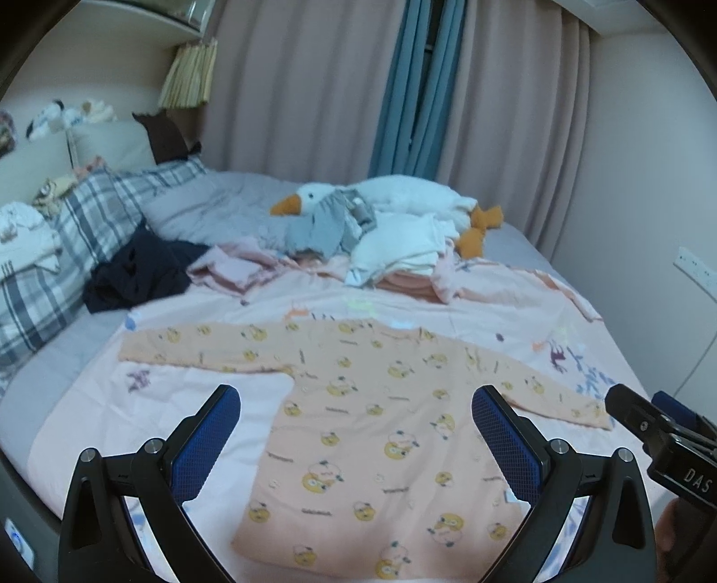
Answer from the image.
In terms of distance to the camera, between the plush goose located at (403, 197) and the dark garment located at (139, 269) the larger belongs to the plush goose.
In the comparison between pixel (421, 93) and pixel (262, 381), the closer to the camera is pixel (262, 381).
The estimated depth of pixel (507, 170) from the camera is 124.5 cm.
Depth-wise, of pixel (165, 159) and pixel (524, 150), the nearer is pixel (165, 159).
